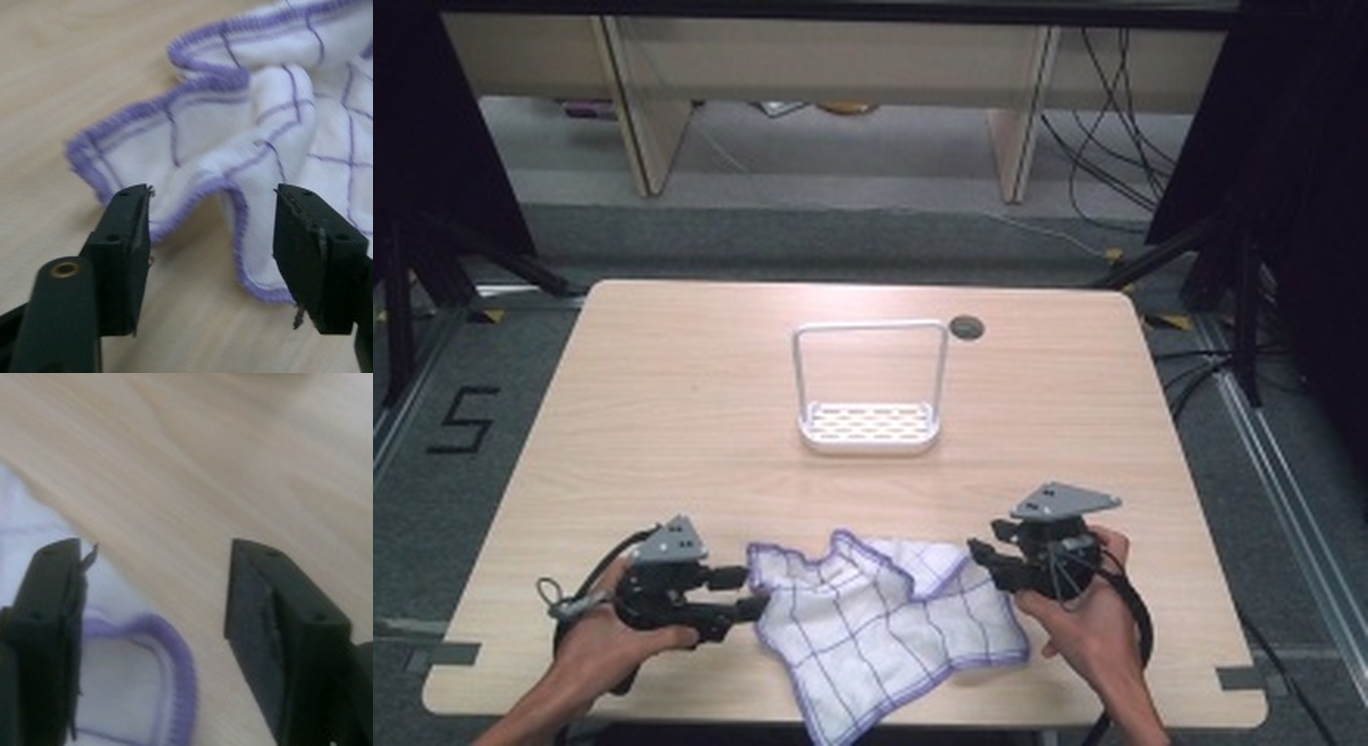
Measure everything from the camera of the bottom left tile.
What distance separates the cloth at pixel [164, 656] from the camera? The cloth at pixel [164, 656] sits about 6.4 inches away.
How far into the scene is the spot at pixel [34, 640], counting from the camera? Close to 2.8 inches.
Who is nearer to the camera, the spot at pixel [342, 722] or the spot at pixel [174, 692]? I'd say the spot at pixel [342, 722].
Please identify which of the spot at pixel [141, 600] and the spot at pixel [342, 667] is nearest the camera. Looks like the spot at pixel [342, 667].
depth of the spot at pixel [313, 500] About 7.9 inches from the camera.
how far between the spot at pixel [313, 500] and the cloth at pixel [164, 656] Estimated: 3.4 inches.
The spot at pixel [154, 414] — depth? Around 8.5 inches.
